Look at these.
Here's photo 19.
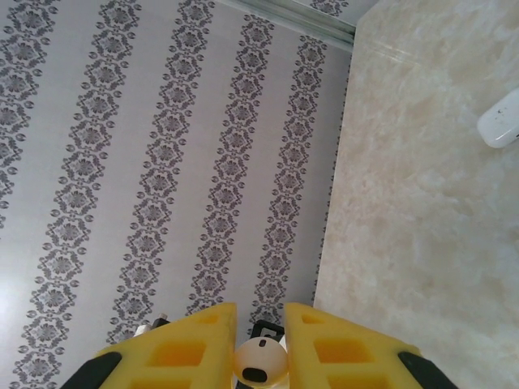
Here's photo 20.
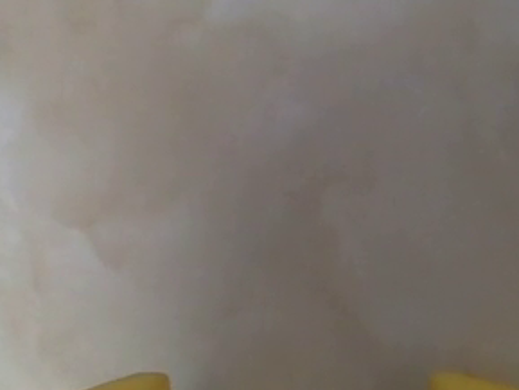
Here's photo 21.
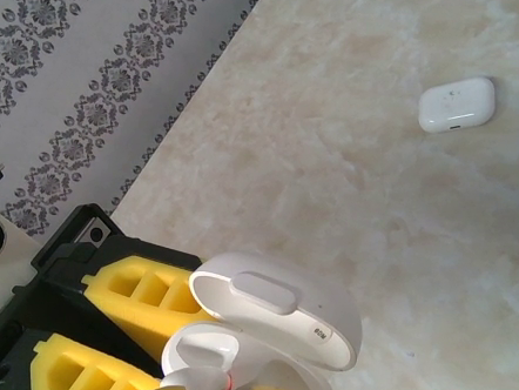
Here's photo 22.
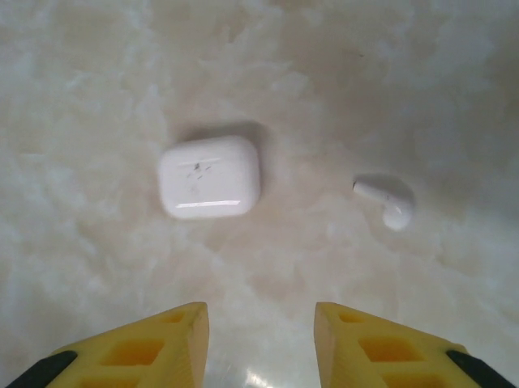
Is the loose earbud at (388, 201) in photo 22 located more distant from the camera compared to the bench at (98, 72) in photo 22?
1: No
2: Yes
1
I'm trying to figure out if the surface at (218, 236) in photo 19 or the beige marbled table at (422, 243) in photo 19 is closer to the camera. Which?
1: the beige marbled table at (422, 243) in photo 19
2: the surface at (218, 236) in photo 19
1
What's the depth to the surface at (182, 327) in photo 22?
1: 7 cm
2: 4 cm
1
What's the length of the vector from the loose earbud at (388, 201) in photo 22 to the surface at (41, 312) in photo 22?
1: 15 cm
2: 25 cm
2
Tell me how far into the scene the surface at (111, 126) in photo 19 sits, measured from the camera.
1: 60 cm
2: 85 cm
1
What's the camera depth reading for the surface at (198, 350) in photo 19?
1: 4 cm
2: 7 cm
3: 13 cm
2
